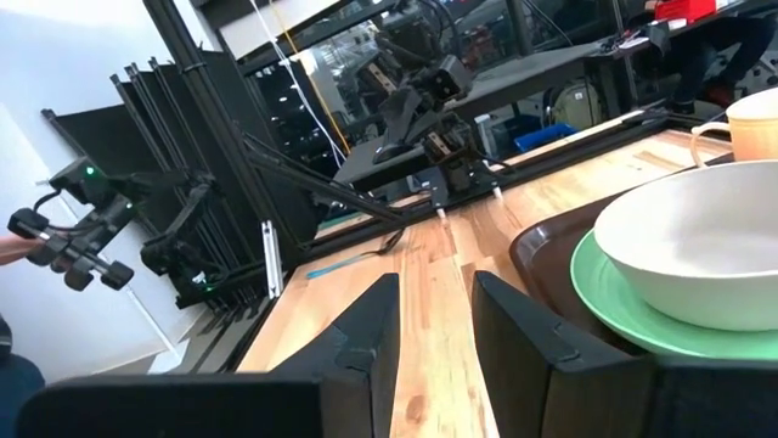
- Someone wants to drag the white bowl located at (687,231) to the tray located at (543,243). Do they drag it right or left in the picture?
= left
- Please indicate whether the green plate located at (700,338) is to the left or right of the robot's gripper in the image.
= right
- to bring the tray located at (543,243) to the green plate located at (700,338), closer to camera or farther from camera?
= closer
